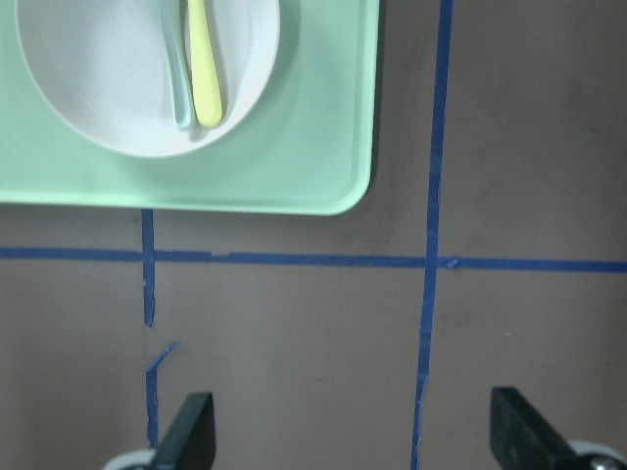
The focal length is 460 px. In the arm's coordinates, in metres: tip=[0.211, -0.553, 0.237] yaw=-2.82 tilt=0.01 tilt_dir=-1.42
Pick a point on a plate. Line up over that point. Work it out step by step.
Plate: pixel (94, 53)
Spot straight below the gripper: (331, 277)
Error right in the picture ~ -0.185 m
Error up in the picture ~ 0.189 m
Picture right, in the arm's axes = (cos(yaw), sin(yaw)) = (cos(-2.82), sin(-2.82)) = (-0.949, -0.316)
Picture up, in the arm's axes = (-sin(yaw), cos(yaw)) = (0.316, -0.949)
Move = error right * picture right + error up * picture up = -0.185 * (-0.949, -0.316) + 0.189 * (0.316, -0.949) = (0.235, -0.121) m
Target = tip + move = (0.211, -0.553) + (0.235, -0.121) = (0.446, -0.674) m
Length of the move = sqrt(0.235**2 + (-0.121)**2) = 0.264 m
Lined up already (within 0.02 m)? 0.264 >= 0.02, so no
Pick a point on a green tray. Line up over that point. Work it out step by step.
Green tray: pixel (297, 157)
Spot straight below the gripper: (331, 277)
Error right in the picture ~ -0.026 m
Error up in the picture ~ 0.103 m
Picture right, in the arm's axes = (cos(yaw), sin(yaw)) = (cos(-2.82), sin(-2.82)) = (-0.949, -0.316)
Picture up, in the arm's axes = (-sin(yaw), cos(yaw)) = (0.316, -0.949)
Move = error right * picture right + error up * picture up = -0.026 * (-0.949, -0.316) + 0.103 * (0.316, -0.949) = (0.057, -0.090) m
Target = tip + move = (0.211, -0.553) + (0.057, -0.090) = (0.268, -0.643) m
Length of the move = sqrt(0.057**2 + (-0.090)**2) = 0.107 m
Lined up already (within 0.02 m)? 0.107 >= 0.02, so no
